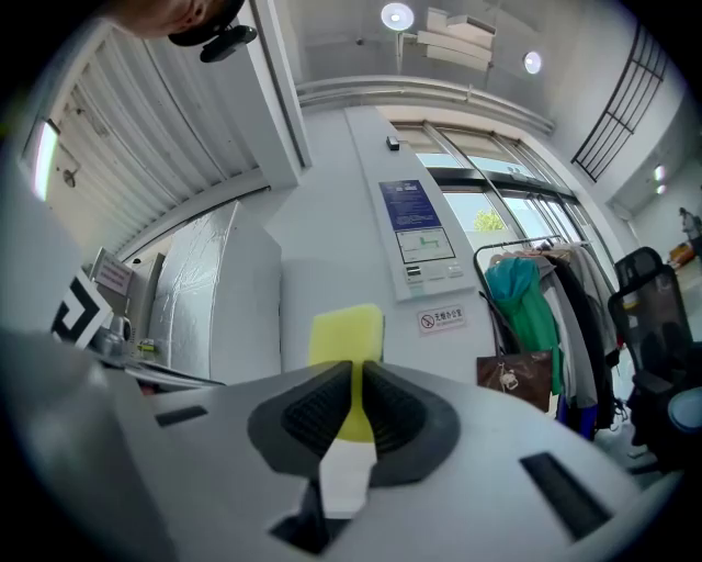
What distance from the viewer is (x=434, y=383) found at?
68mm

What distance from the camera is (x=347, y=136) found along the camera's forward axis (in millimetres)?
1547

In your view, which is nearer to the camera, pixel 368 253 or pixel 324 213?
pixel 368 253

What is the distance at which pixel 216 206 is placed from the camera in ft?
4.147

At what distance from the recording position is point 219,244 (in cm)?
44.0

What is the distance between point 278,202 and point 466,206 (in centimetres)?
179.9

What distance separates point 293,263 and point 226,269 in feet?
1.615

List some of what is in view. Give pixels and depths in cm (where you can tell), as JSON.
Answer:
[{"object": "clothes rack", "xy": [539, 298]}, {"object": "scrubber", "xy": [346, 334], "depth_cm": 12.2}]

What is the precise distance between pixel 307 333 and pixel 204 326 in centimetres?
46.9

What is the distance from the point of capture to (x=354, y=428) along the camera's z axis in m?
0.099

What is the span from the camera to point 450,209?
0.961 metres

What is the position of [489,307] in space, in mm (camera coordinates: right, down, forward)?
(672, 142, 695)

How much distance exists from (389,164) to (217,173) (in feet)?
5.323

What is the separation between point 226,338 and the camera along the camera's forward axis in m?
0.385

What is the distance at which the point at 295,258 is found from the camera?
3.066ft

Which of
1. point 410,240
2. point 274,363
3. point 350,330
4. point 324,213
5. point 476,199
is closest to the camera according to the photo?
point 350,330

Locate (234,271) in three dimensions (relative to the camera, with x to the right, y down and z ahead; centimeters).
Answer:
(-39.6, -2.6, 46.8)

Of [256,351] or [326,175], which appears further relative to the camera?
[326,175]
